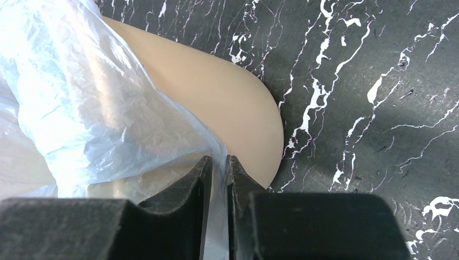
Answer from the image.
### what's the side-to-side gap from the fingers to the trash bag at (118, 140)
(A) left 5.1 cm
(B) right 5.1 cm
(A)

